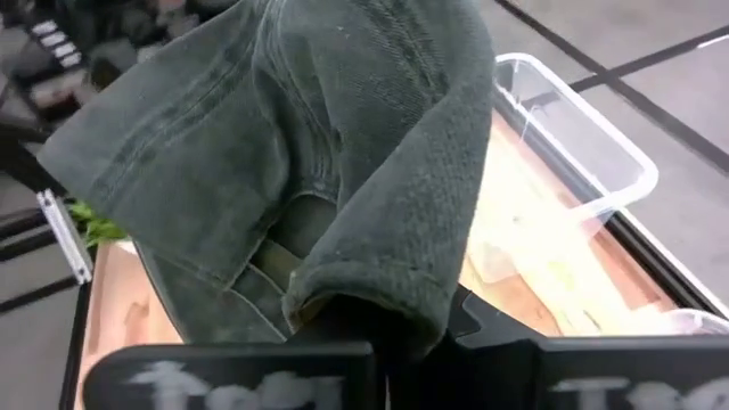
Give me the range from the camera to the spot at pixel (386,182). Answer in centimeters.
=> ~8.0 cm
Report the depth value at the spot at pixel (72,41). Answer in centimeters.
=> ~26.0 cm
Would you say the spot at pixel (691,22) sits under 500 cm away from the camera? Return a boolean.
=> true
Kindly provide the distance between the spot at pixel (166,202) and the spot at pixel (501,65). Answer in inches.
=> ~18.3 in
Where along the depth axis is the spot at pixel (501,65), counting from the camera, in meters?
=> ~0.490 m
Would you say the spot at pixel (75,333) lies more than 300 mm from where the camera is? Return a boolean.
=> true
